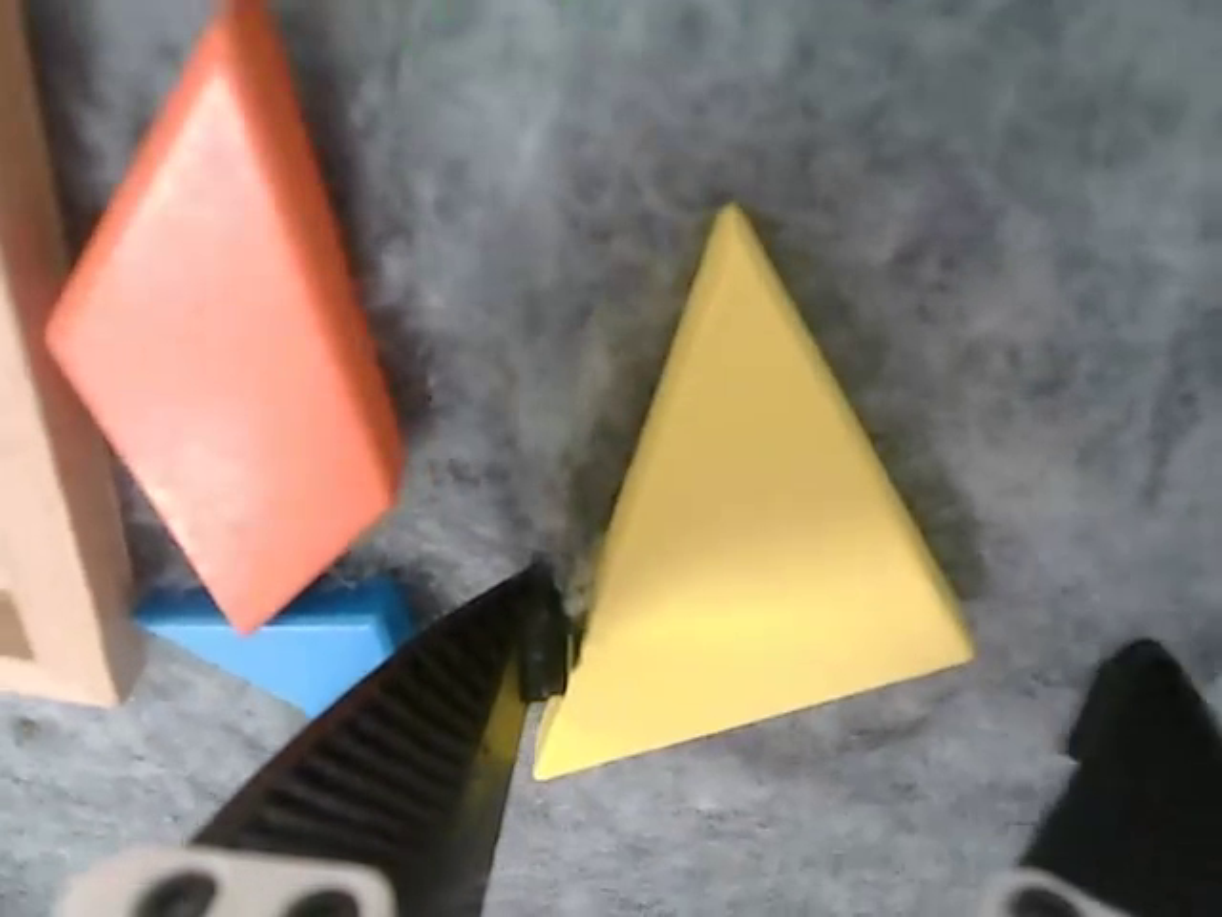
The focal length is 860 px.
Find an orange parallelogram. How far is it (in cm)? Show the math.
Position in the image: (220, 402)
Endpoints: (62, 371), (352, 280)
Span in the image = sqrt((352 - 62)**2 + (371 - 280)**2) = 304 px
True span ~ 2.8 cm
Distance = focal length * true span / span in the image = 860 * 2.8 / 304 = 7.9 cm
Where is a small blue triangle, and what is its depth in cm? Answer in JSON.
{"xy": [289, 640], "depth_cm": 11.6}
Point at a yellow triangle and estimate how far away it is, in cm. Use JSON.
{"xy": [755, 518], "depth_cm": 9.6}
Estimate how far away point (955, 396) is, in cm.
9.0
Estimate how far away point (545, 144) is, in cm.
7.3
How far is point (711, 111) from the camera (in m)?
0.07
